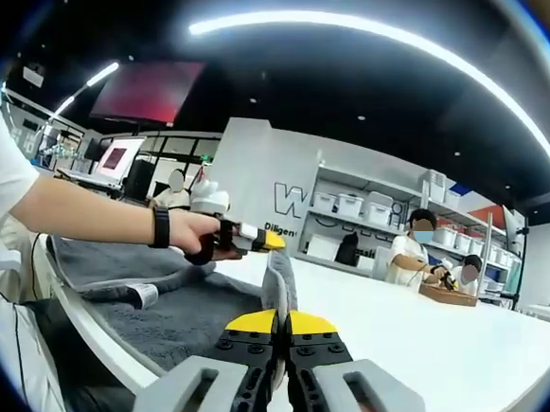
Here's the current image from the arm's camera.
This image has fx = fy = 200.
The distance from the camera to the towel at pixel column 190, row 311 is twenty-two centimetres.
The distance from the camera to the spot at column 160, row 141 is four hundred nineteen centimetres.
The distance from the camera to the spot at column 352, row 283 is seventy-nine centimetres.
